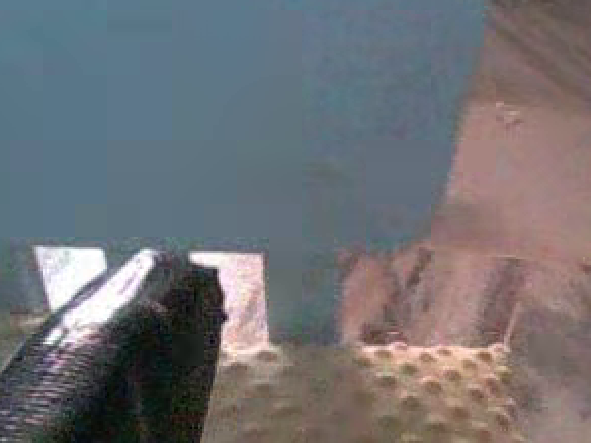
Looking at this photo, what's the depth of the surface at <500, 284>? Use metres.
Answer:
I'd estimate 0.991 metres.
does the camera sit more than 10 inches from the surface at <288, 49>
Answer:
Yep
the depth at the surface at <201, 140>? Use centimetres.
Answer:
The surface at <201, 140> sits about 42.8 centimetres away.
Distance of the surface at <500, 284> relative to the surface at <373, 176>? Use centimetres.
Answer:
Around 60.9 centimetres.
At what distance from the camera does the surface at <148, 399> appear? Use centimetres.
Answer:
Roughly 8.2 centimetres.
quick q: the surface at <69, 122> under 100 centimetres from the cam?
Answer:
Yep
